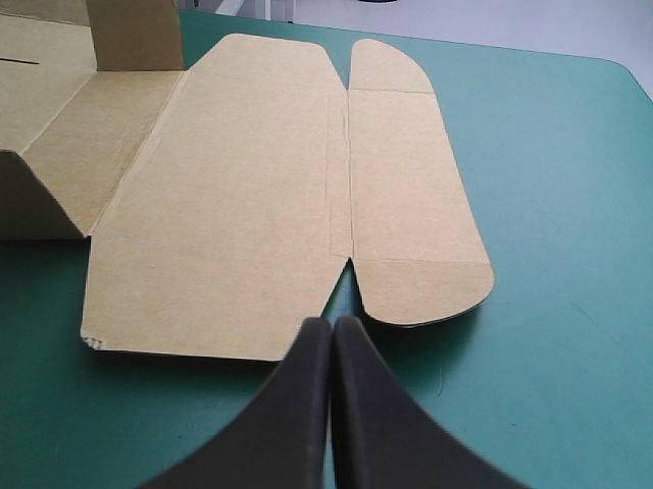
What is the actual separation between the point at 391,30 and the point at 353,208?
457 mm

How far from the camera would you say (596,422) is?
28.6 cm

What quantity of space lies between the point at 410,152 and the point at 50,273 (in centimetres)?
30.1

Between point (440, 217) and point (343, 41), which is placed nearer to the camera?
point (440, 217)

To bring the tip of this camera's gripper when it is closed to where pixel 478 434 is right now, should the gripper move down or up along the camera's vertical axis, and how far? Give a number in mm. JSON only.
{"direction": "down", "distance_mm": 84}

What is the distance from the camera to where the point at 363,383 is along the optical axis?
88 mm

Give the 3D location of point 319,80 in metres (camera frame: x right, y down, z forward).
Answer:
(-0.005, -0.150, 0.540)

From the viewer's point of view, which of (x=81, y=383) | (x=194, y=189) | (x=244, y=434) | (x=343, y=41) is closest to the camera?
(x=244, y=434)

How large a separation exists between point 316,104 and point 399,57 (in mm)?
178

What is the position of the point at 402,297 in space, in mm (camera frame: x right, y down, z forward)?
(49, 49, 319)

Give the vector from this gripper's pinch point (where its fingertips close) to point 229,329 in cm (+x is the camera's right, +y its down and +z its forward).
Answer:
(-5.6, 3.0, 16.6)

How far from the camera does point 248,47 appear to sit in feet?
1.94

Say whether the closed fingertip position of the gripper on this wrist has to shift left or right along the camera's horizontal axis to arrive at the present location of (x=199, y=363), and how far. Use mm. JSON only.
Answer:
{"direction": "left", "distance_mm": 73}

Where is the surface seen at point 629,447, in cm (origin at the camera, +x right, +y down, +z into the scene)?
(16.6, 12.4, 27.7)

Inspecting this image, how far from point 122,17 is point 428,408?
0.44 metres

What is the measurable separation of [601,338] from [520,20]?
0.63 m

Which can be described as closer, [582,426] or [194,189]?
[582,426]

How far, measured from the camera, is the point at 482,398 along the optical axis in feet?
0.95

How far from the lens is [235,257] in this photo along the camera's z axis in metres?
0.33

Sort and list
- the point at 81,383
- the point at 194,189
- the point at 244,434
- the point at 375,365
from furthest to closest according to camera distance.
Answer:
the point at 194,189 > the point at 81,383 > the point at 375,365 > the point at 244,434

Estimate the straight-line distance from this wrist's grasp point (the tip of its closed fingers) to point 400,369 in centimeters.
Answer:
19.3

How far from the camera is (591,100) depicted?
0.59 m

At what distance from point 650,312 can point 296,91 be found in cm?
36.2

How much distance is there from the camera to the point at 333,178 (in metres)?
0.41

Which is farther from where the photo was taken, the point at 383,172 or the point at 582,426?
the point at 383,172

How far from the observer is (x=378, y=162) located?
43.4 centimetres

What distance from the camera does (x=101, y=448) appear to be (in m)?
0.25
